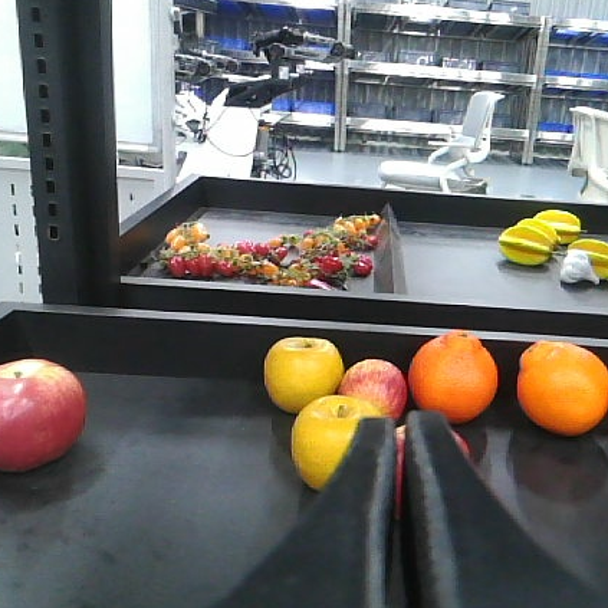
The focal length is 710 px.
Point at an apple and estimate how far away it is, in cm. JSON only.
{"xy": [22, 407], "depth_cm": 56.3}
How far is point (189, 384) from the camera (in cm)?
76.6
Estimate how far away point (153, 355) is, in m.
0.771
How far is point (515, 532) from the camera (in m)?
0.084
